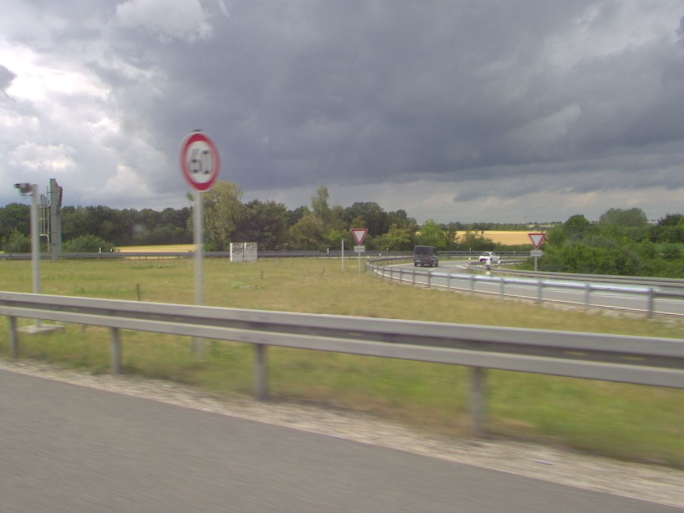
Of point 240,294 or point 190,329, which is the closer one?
point 190,329

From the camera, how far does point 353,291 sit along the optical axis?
2347cm

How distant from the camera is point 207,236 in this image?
76136 millimetres

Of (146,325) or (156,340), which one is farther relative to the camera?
(156,340)

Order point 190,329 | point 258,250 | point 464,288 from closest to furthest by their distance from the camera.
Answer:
point 190,329, point 464,288, point 258,250

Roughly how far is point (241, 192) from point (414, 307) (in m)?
58.7

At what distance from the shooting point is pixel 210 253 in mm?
58775

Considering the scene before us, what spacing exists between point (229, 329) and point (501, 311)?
1344 centimetres

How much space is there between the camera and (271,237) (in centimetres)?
7492

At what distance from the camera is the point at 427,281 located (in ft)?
106

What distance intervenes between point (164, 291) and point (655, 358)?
1507cm

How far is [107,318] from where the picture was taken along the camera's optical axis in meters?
5.97

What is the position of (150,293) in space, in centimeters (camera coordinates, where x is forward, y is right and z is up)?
(1878, -674, -125)

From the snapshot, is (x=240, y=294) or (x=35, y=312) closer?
(x=35, y=312)

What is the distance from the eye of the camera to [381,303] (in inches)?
724

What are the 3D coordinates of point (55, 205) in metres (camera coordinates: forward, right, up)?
(48.65, -26.81, 4.60)

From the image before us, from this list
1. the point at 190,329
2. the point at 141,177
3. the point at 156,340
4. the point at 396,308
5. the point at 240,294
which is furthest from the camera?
the point at 240,294

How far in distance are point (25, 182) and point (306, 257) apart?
188 ft

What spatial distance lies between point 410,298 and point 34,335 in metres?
14.8

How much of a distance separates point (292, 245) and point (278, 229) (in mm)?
3052

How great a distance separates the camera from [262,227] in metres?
76.9

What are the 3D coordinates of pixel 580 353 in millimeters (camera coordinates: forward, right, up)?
(10110, 4005, -1572)

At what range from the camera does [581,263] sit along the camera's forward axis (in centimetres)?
7174
